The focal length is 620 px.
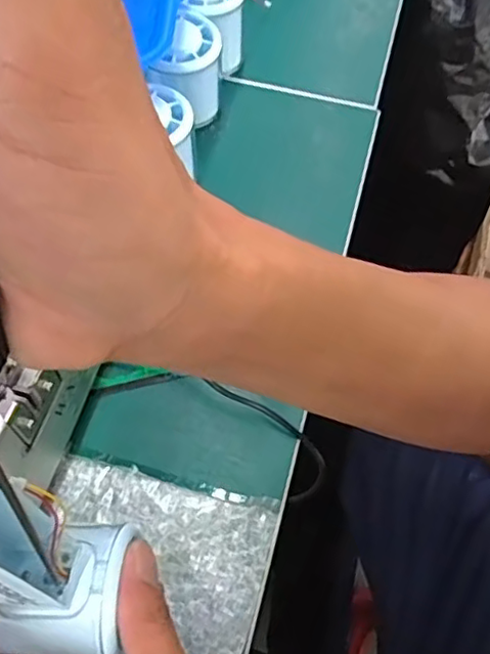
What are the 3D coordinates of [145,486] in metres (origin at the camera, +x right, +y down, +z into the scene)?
(-0.051, 0.084, 0.330)

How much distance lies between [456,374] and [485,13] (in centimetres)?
56.1

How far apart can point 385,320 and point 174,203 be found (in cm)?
10.4

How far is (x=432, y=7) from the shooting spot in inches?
26.22

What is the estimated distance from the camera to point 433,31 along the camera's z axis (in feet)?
2.181

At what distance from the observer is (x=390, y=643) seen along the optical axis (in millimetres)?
507

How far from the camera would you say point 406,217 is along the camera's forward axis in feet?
2.615

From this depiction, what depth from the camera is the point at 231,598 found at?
0.979ft

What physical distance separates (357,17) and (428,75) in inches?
7.56

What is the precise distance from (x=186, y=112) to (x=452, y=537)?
1.288 feet

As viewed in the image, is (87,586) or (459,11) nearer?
(87,586)

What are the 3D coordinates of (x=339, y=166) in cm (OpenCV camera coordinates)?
(7.3, -12.2, 47.8)

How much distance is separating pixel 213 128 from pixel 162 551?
0.301 metres

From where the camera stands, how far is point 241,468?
0.333 metres

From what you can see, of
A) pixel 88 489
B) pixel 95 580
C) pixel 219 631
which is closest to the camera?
pixel 95 580

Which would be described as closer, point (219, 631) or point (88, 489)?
point (219, 631)

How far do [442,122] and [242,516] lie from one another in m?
0.564

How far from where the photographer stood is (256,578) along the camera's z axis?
0.996ft

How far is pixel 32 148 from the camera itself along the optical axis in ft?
0.312

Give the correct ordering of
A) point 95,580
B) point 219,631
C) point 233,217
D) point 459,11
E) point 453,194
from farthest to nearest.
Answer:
point 453,194 → point 459,11 → point 219,631 → point 95,580 → point 233,217

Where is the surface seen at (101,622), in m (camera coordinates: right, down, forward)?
(-0.056, 0.118, 0.248)

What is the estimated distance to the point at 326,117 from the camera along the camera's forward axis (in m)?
0.480

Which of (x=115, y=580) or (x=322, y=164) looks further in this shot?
(x=322, y=164)
